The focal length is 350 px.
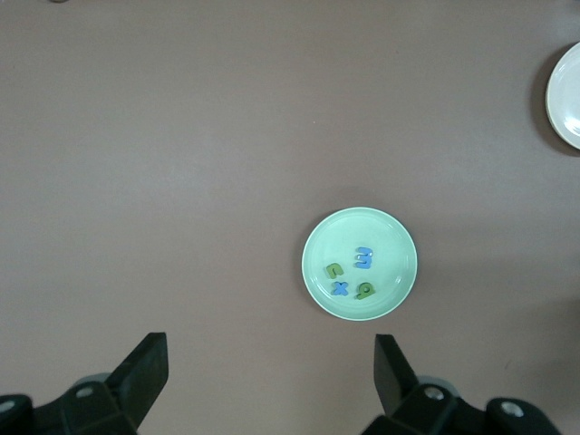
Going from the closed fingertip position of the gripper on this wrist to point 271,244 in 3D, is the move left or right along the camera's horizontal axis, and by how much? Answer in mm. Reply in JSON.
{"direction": "left", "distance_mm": 28}

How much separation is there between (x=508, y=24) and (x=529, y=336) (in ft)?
1.835

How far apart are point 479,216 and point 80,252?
72.9 centimetres

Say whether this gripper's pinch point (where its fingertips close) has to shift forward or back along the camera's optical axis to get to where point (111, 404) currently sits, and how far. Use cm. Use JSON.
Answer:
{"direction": "back", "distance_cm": 6.6}

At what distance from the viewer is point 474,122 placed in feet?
2.020

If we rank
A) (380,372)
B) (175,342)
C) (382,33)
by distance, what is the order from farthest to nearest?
(175,342)
(382,33)
(380,372)

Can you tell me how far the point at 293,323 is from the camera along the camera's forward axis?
645 millimetres

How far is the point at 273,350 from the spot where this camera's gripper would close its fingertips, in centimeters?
51.7

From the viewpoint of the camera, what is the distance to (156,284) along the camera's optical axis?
643mm

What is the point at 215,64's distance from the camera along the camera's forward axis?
613mm

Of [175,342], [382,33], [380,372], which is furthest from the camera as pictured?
[175,342]

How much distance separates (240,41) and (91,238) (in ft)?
1.455

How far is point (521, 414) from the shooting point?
3.65 inches

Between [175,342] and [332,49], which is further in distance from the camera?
[175,342]

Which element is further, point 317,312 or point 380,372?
point 317,312

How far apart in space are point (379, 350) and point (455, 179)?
0.559 meters

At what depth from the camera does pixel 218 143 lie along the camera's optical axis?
0.623 meters

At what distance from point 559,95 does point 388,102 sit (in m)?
0.289

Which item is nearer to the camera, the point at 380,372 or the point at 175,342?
the point at 380,372

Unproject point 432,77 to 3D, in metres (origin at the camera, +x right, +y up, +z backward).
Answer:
(0.245, 0.252, -0.611)

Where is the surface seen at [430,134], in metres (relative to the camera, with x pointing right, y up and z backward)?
(0.242, 0.153, -0.618)

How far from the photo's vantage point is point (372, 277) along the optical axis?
24.86 inches

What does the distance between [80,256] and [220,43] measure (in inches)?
18.10

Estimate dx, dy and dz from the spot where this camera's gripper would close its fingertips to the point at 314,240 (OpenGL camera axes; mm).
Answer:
(47, 29, -454)

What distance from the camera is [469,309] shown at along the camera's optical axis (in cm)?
64.0

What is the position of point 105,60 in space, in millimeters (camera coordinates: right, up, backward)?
(-331, 285, -614)

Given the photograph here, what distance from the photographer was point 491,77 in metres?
0.610
